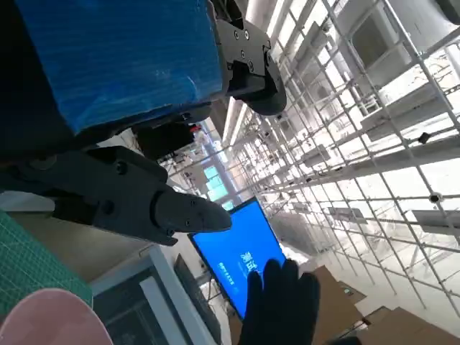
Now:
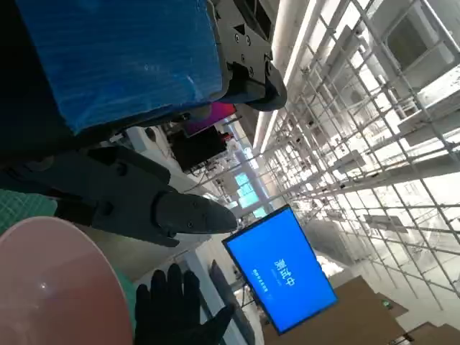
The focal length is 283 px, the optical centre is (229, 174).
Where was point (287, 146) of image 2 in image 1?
[256, 140]
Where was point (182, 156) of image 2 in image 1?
[148, 147]
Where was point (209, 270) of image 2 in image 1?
[174, 264]
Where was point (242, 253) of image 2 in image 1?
[209, 247]
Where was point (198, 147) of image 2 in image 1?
[164, 138]
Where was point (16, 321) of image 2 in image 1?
out of view
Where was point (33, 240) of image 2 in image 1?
out of view
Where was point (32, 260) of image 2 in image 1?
out of view
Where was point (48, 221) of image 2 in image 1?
out of view
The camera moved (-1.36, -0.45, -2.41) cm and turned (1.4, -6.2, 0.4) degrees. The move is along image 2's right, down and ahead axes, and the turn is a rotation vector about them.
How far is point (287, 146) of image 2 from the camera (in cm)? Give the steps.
Same point in image 1: (256, 140)
Lens distortion: small
Corrected for the turn = (256, 140) rotated by (-1.4, 6.2, -0.4) degrees = (287, 146)
Disparity in x = 287 - 287 = 0 px, too small to triangulate
Depth by eye: about 574.7 cm
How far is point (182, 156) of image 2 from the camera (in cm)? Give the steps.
Same point in image 1: (148, 147)
Lens distortion: small
Corrected for the turn = (148, 147) rotated by (-1.4, 6.2, -0.4) degrees = (180, 155)
Disparity in x = 180 - 182 = -2 px, too small to triangulate
Depth by eye: about 173.3 cm
